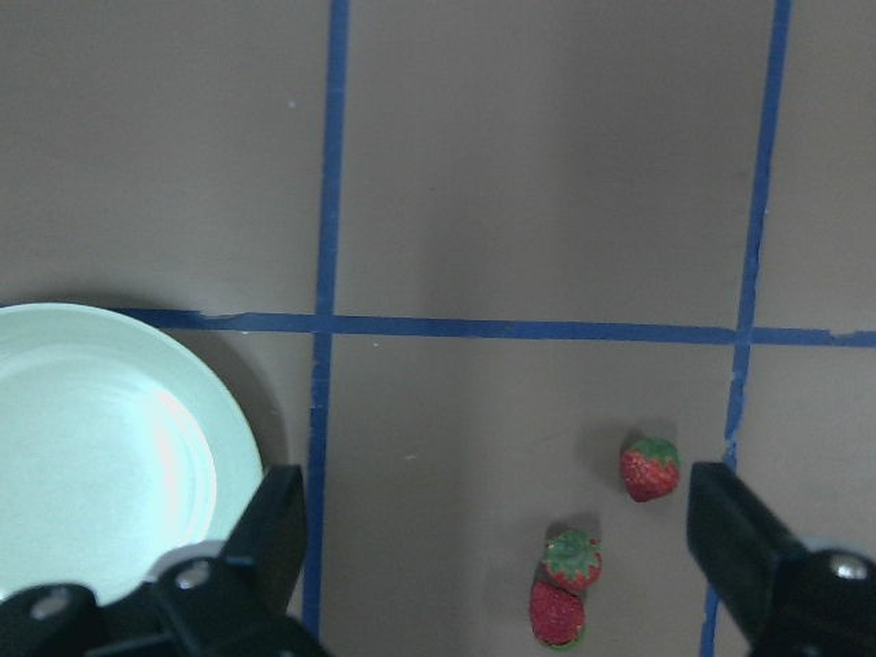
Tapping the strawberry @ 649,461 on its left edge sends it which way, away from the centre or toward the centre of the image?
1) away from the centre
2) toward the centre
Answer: 1)
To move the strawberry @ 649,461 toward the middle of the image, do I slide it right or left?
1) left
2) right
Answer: 1)
